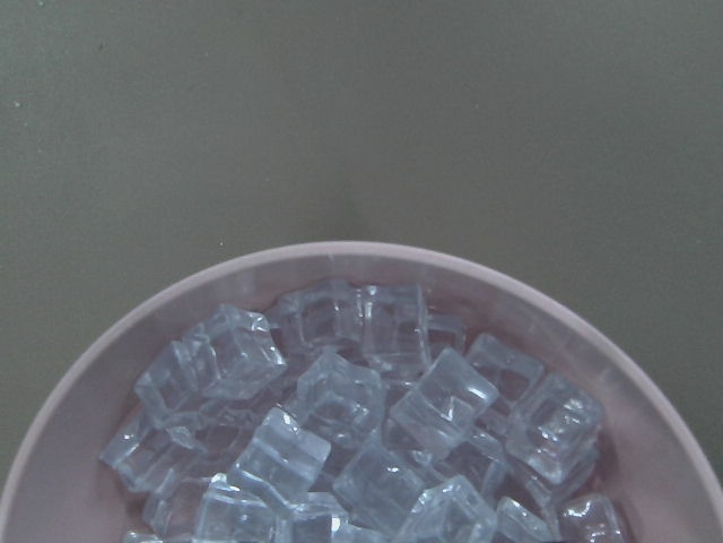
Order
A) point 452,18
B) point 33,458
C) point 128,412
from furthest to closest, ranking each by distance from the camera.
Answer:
point 452,18 → point 128,412 → point 33,458

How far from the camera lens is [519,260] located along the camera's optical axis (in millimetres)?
225

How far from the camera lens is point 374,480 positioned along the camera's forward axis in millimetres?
168

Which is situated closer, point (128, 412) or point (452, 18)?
point (128, 412)

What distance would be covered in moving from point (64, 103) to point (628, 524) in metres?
0.287

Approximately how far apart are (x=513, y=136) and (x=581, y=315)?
81 mm

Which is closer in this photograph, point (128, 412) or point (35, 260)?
point (128, 412)

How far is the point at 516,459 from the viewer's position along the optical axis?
0.170 m

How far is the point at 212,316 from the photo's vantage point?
15.5 centimetres

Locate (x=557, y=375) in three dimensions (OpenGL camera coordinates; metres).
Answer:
(0.063, -0.032, -0.169)

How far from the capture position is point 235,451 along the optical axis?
0.172m

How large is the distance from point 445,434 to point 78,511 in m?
0.118

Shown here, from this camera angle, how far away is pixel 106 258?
0.798ft

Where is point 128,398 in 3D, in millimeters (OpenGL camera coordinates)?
(-71, -38, -161)

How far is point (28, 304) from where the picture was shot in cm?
24.7

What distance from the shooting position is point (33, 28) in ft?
0.812

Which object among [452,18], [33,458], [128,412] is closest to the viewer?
[33,458]

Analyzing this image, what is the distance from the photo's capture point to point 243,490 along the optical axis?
17.3 centimetres

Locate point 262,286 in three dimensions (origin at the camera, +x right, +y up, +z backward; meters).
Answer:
(-0.028, -0.003, -0.151)

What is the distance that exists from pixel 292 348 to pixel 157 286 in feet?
0.338

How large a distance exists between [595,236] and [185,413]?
17.5 centimetres

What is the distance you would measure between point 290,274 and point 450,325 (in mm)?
57

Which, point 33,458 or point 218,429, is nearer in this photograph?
point 33,458
